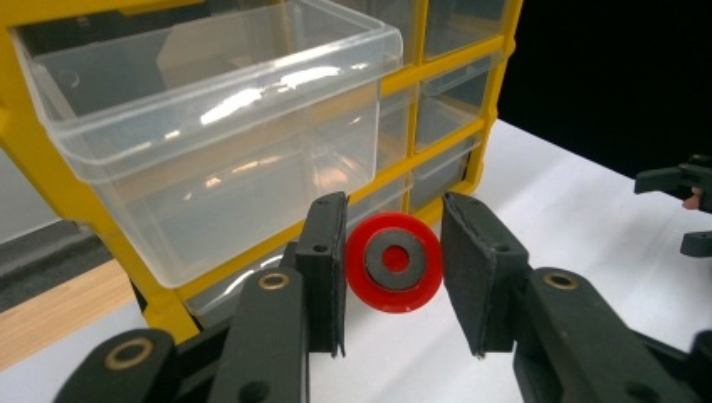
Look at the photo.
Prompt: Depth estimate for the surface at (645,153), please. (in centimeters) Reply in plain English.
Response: Depth: 87.4 centimetres.

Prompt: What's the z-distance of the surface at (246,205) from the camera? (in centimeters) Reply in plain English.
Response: That's 15.8 centimetres.

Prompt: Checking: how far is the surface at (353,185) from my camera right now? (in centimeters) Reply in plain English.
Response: Roughly 19.3 centimetres.

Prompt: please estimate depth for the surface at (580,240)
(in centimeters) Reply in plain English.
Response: Depth: 44.3 centimetres.

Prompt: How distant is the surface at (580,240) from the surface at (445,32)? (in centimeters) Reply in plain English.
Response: roughly 30.6 centimetres

